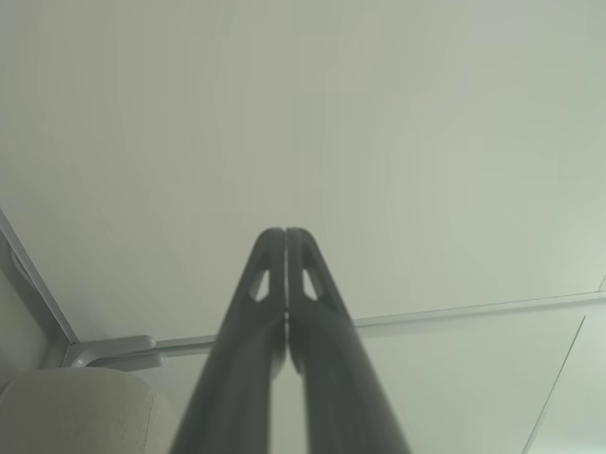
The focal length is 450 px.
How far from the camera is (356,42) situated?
61.0 centimetres

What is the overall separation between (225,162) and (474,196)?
0.42m

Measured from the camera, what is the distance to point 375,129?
0.69 m

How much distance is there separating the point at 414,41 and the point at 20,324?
910 mm

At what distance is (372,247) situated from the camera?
0.82 meters

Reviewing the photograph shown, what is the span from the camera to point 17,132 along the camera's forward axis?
0.65 m

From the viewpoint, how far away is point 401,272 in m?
0.87

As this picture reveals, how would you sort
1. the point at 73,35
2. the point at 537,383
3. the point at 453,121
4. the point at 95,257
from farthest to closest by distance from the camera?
the point at 537,383
the point at 95,257
the point at 453,121
the point at 73,35

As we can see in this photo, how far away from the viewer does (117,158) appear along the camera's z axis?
698 millimetres

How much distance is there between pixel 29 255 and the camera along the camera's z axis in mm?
817

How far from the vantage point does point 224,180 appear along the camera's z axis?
2.431ft

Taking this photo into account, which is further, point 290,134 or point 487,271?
point 487,271

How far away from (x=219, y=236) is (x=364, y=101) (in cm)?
35.4

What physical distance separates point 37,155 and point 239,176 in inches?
12.48

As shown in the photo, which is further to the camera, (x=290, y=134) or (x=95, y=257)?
(x=95, y=257)

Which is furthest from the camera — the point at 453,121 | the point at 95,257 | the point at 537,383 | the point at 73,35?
the point at 537,383

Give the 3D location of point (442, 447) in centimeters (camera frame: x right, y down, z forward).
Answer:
(39.6, 62.4, 128.7)

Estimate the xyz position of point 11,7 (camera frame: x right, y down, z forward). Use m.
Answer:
(-0.371, -0.280, 0.542)

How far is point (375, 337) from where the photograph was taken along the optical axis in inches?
37.75

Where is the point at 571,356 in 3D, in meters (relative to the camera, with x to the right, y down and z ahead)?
(0.615, 0.296, 1.031)

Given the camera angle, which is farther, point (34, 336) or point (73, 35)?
point (34, 336)

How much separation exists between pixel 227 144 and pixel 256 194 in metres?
0.11

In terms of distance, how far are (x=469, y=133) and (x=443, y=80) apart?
0.10 meters
